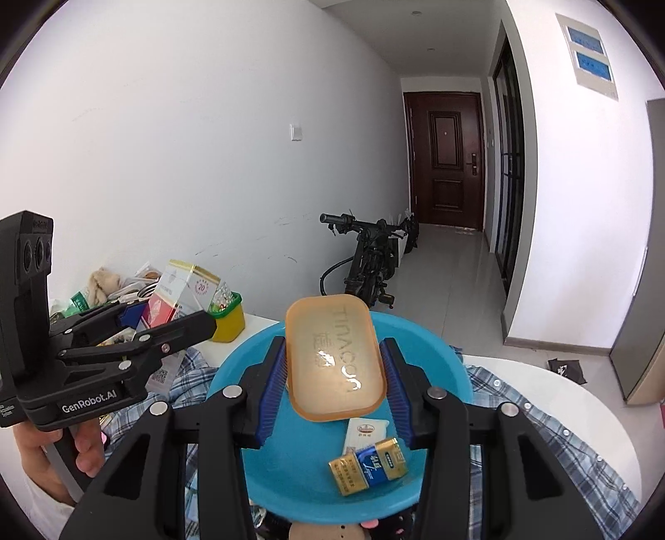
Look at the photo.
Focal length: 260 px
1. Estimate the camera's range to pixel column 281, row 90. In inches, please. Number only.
40.0
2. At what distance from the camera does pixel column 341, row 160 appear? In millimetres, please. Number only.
1684
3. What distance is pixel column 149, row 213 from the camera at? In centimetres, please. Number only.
62.6
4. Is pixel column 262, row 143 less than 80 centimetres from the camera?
nope
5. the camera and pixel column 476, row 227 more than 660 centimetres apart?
nope
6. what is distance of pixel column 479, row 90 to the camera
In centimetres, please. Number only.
252.3
